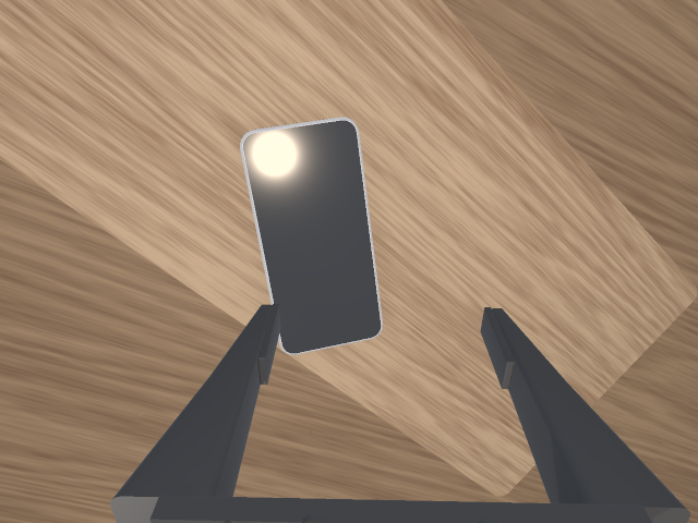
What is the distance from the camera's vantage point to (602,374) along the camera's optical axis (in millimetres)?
411

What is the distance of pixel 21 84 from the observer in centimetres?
27.5

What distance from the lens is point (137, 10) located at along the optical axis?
275 mm

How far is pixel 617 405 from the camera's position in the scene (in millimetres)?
425

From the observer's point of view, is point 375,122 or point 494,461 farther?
point 494,461

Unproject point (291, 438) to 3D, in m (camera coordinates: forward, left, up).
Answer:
(0.375, 0.045, -0.138)

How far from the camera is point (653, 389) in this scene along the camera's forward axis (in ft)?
1.403

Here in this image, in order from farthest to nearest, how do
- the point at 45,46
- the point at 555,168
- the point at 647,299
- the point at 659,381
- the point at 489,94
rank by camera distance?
the point at 659,381, the point at 647,299, the point at 555,168, the point at 489,94, the point at 45,46

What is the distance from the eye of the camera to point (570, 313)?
1.271 feet

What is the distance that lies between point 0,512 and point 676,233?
0.557 meters

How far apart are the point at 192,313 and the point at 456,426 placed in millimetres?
232

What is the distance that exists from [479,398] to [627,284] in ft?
0.497

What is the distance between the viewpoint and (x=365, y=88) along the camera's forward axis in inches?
12.21

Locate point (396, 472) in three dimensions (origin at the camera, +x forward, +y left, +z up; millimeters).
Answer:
(402, -40, -177)

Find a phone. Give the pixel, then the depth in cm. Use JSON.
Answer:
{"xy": [314, 232], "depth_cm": 32.2}

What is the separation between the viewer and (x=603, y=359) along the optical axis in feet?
1.333

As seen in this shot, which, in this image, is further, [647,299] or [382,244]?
[647,299]

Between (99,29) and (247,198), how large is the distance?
0.126 m
